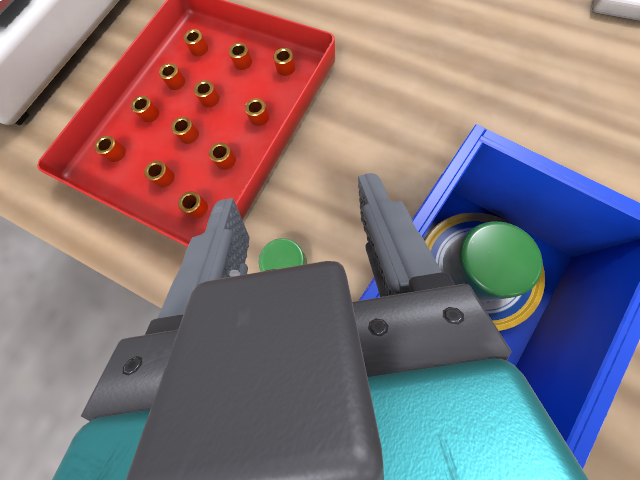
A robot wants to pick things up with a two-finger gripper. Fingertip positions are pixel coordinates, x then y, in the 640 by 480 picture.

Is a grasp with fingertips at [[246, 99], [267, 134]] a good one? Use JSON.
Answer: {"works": true}

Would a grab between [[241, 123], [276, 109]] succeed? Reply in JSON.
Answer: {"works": true}

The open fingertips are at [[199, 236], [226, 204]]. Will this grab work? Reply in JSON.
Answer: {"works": false, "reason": "misses"}

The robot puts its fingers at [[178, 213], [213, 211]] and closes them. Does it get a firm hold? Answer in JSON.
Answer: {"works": true}

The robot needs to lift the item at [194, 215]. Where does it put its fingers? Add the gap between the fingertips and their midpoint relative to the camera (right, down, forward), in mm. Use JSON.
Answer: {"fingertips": [[182, 223], [209, 191]], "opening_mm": 46, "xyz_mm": [-140, -37, 322]}

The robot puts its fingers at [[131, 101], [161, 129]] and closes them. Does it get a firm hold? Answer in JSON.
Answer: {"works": true}

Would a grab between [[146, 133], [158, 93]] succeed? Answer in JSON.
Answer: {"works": true}

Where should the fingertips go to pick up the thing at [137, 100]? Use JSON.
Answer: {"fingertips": [[134, 124], [163, 101]]}

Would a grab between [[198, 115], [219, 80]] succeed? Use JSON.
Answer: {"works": true}

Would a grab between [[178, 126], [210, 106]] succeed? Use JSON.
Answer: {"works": false, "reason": "finger_hits_object"}

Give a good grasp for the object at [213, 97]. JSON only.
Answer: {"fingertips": [[193, 106], [225, 88]]}

